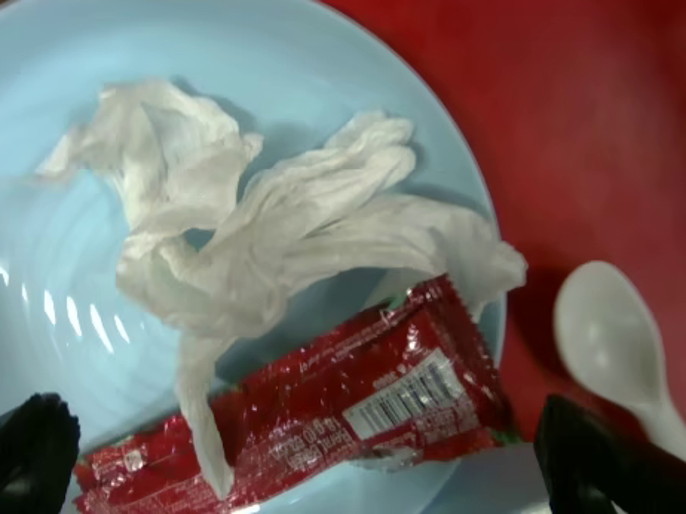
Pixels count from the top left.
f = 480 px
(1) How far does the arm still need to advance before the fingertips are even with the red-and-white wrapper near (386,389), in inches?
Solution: 1.2 inches
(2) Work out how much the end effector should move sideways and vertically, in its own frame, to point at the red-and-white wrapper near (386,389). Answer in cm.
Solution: Right: 2.3 centimetres and down: 2.1 centimetres
